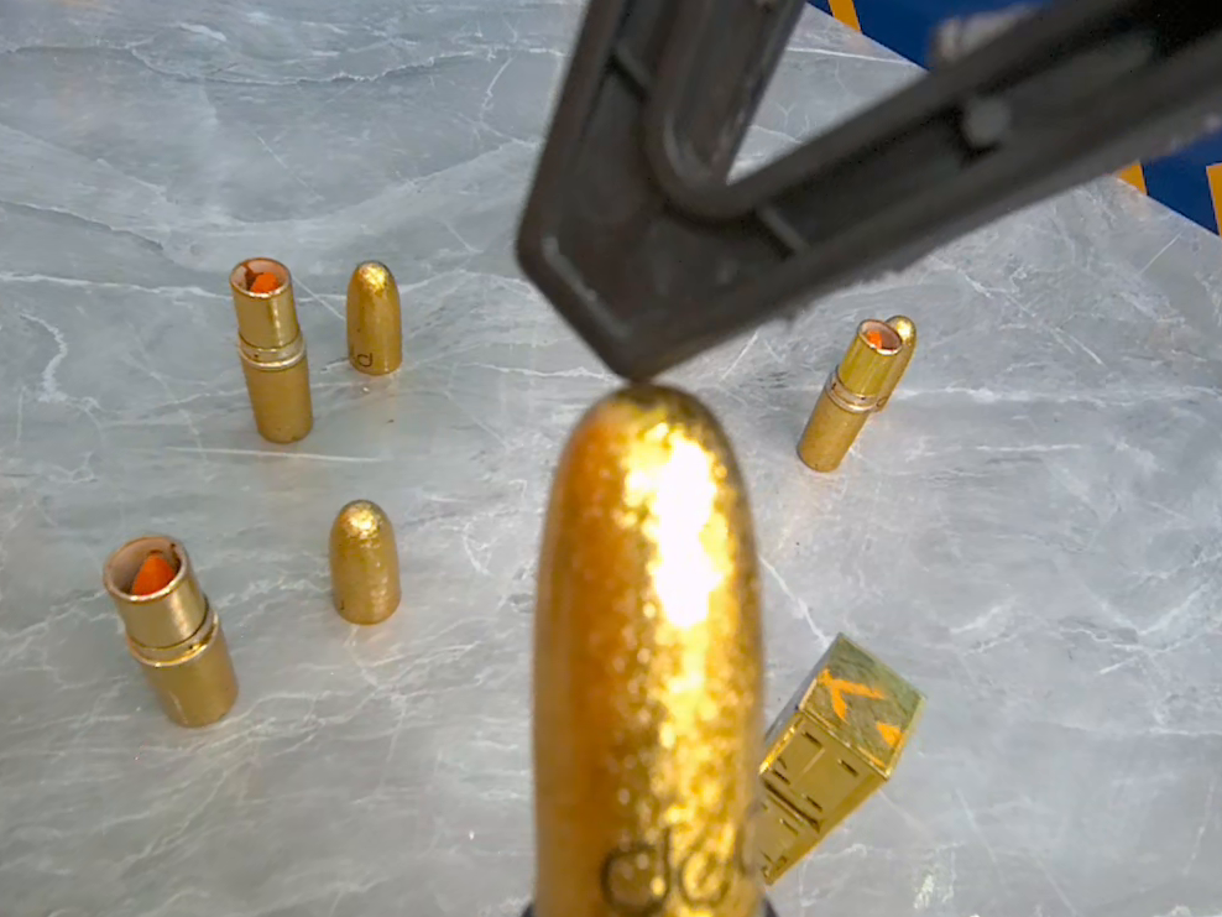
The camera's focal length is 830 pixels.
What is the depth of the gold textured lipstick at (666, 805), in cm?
6.5
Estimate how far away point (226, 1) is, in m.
0.44
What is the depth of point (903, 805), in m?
0.25
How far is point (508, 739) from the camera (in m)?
0.23
